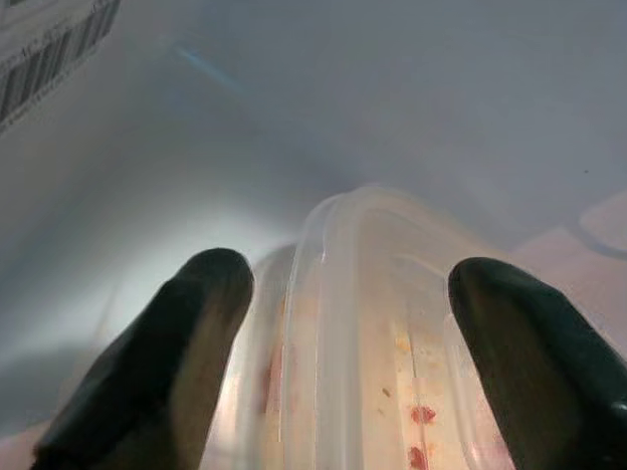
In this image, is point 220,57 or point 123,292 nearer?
point 123,292

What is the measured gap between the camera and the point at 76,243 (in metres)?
0.135

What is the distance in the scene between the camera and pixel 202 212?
18.0 cm

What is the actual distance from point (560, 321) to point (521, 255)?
10.76 inches

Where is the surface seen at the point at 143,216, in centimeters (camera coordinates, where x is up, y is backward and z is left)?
(0.7, -15.9, 6.6)

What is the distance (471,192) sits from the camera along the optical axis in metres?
0.260

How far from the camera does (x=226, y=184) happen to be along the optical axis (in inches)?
7.77

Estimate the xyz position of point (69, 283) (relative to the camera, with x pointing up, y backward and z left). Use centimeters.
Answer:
(-1.5, -12.8, 7.7)

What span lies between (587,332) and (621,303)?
0.953 feet

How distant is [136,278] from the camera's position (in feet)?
0.474

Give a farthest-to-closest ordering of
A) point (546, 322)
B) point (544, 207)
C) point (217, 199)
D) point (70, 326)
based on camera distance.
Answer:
point (544, 207)
point (217, 199)
point (70, 326)
point (546, 322)

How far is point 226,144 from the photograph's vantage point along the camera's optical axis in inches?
8.26

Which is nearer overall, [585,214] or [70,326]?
[70,326]

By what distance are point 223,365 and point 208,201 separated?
0.369 ft

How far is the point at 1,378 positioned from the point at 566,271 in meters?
0.353

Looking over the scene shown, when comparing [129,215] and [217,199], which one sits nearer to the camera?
[129,215]

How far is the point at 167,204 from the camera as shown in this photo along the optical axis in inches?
6.70

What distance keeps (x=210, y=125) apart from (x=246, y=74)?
0.031m

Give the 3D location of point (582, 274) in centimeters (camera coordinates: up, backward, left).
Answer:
(-3.1, -31.3, -21.0)

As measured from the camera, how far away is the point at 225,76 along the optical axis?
0.203m

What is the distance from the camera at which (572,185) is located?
259mm

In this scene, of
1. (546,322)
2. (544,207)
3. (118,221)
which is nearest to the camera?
(546,322)

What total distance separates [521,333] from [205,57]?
0.183m
